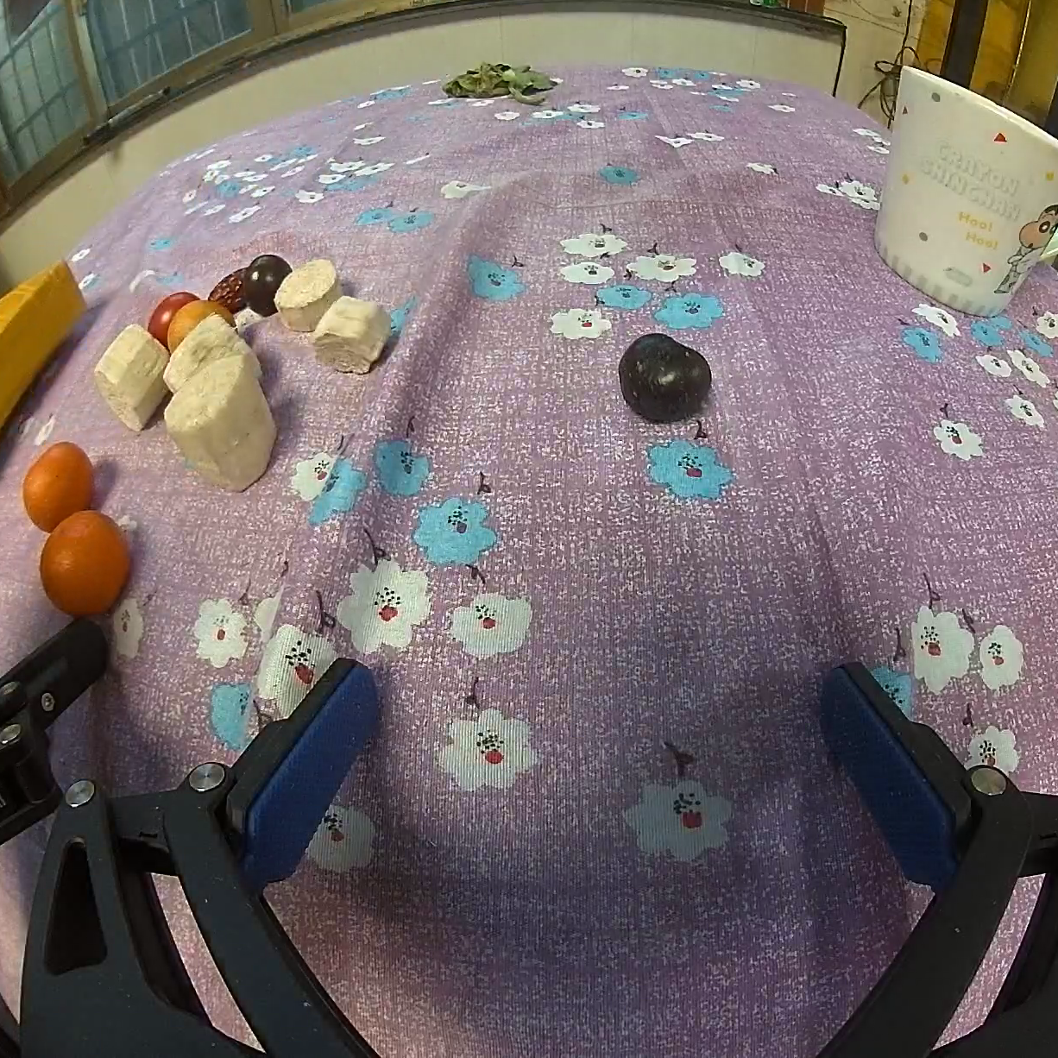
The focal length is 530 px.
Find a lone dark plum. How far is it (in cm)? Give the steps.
Pixel: (664, 376)
Opposite edges: (620, 359), (706, 404)
Size in the image = √((706 − 620)² + (404 − 359)²) = 97 px
Actual size ≈ 2.7 cm
Depth = focal length × actual size ÷ size in the image = 530 × 2.7 ÷ 97 = 14.8 cm
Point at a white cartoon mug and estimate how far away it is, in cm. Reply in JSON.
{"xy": [972, 204], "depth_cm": 15.0}
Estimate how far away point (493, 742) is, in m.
0.103
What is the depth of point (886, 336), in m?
0.176
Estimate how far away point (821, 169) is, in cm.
27.7
